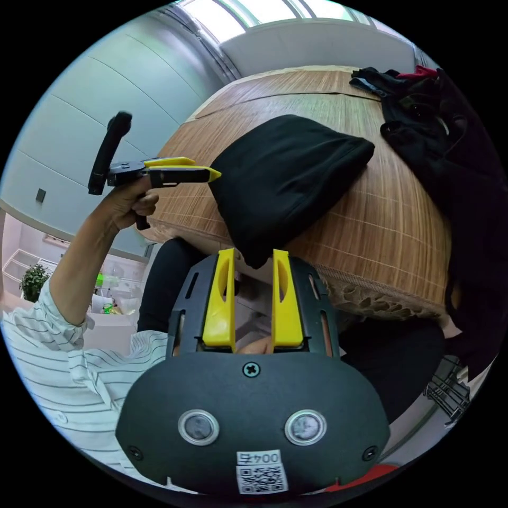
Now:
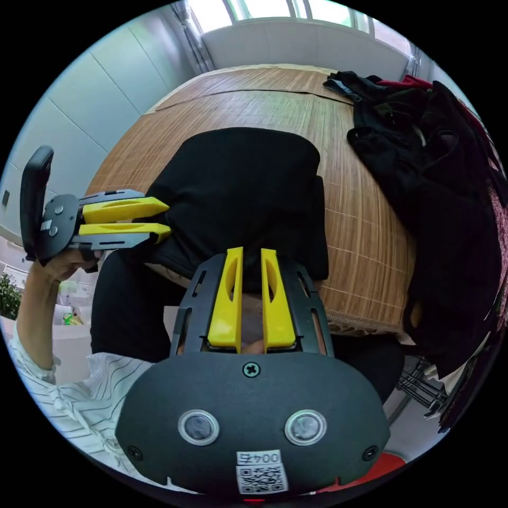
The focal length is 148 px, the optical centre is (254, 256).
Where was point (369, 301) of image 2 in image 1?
[414, 277]
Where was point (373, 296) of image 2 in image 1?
[418, 273]
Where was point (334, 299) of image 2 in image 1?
[384, 274]
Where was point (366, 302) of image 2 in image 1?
[412, 278]
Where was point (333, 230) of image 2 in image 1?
[378, 213]
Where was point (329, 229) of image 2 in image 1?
[375, 212]
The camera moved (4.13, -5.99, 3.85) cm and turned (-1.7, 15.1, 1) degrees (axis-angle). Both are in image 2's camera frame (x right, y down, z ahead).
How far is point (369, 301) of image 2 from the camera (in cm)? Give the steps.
Same point in image 1: (414, 277)
Lens distortion: too large to triangulate
Depth by eye ~ 24.0 cm
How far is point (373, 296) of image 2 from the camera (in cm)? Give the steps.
Same point in image 1: (418, 273)
Lens distortion: too large to triangulate
Depth by eye ~ 24.2 cm
